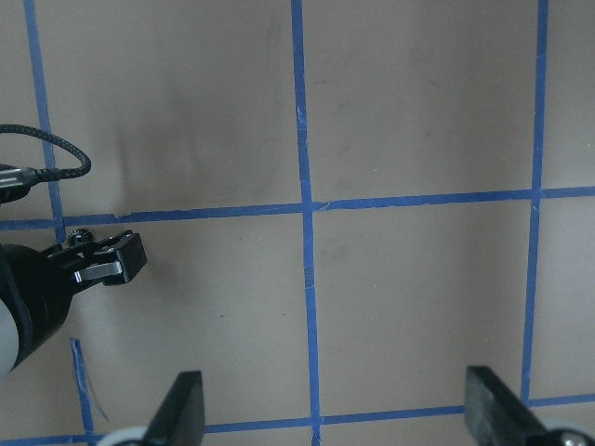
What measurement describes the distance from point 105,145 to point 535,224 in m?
0.443

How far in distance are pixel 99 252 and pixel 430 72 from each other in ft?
1.127

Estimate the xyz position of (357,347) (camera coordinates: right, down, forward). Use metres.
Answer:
(0.063, 0.136, 0.469)

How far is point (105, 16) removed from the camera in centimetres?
39.6

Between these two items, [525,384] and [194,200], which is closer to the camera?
[194,200]

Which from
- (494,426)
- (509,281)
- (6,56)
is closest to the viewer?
(494,426)

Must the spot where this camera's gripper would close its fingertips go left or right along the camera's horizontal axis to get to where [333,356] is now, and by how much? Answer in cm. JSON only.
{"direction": "right", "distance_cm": 2.5}

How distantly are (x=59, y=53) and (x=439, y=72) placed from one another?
1.182 ft

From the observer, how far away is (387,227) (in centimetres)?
44.6

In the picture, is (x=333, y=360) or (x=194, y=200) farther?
(x=333, y=360)

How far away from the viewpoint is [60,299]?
302 mm

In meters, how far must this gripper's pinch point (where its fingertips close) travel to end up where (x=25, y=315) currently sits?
0.209

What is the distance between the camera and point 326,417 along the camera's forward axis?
1.581 ft

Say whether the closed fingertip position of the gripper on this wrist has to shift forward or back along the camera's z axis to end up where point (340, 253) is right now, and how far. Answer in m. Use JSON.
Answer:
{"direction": "forward", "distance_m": 0.289}

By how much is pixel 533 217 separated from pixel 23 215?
1.698ft

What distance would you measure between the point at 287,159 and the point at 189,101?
0.109m

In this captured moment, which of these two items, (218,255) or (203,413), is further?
(218,255)

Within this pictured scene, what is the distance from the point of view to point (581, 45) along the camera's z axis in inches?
16.66

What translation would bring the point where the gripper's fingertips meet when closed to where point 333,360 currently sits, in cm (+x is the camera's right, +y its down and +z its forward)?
(2.5, 9.1, 31.0)

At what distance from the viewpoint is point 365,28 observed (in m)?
0.410

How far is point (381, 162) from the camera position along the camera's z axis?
434 millimetres

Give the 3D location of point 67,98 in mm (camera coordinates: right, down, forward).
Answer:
(-219, -117, 407)

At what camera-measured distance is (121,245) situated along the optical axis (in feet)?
1.131

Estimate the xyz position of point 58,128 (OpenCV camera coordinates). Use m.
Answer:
(-0.230, -0.090, 0.412)

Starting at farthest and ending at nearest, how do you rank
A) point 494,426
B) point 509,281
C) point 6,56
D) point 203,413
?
1. point 509,281
2. point 6,56
3. point 203,413
4. point 494,426

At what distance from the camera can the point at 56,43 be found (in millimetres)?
398

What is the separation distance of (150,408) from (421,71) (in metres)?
0.451
